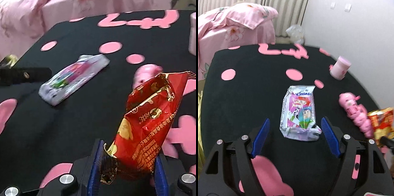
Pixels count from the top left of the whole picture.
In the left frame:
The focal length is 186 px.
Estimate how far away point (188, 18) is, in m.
0.417
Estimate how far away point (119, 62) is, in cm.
29.9
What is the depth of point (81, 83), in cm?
26.7
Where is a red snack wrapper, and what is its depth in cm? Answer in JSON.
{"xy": [149, 124], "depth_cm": 9.7}
